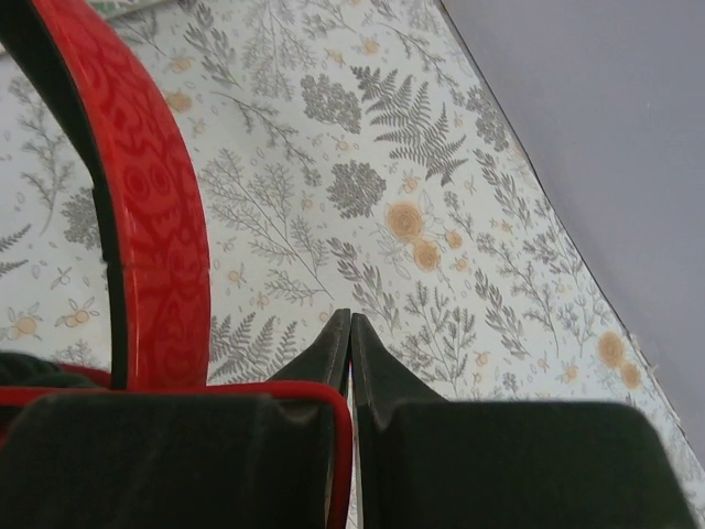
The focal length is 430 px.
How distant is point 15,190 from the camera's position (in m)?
0.334

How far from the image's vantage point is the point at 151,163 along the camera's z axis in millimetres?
84

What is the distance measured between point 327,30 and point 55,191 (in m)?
0.300

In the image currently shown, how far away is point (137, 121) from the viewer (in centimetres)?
8.4

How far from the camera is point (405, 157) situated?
45.2 cm

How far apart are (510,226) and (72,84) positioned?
465mm

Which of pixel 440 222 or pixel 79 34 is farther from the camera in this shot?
pixel 440 222

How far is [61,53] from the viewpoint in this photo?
7.5 centimetres

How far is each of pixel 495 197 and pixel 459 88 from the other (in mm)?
131

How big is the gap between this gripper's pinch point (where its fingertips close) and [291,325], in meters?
0.245

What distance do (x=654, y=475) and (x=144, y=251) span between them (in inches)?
3.03

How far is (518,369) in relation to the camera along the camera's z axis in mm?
454

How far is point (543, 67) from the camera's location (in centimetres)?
45.9

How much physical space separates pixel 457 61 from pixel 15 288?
1.590 feet

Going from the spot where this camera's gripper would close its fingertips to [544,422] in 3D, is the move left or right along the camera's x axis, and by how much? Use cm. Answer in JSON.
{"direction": "right", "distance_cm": 1.6}

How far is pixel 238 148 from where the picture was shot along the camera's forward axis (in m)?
0.396

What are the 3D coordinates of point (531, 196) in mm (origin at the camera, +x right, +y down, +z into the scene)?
(206, -84, 497)

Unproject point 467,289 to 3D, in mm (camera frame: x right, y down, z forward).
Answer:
(119, 21, 450)

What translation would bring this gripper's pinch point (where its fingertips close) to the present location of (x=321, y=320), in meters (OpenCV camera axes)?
(-0.028, 0.027, 0.247)

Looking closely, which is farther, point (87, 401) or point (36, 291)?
point (36, 291)

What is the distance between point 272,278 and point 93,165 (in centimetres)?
31.5

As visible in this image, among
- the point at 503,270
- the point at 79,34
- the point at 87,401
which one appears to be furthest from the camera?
the point at 503,270

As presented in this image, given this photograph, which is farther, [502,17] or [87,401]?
[502,17]

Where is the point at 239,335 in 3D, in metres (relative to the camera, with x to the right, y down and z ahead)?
(-0.097, 0.057, 0.371)

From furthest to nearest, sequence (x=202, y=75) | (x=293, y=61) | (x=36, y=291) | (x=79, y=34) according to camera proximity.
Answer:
(x=293, y=61), (x=202, y=75), (x=36, y=291), (x=79, y=34)

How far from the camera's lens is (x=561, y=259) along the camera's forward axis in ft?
1.629

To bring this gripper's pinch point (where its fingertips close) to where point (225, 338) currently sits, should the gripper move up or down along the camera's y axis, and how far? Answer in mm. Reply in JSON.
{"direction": "down", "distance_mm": 40}
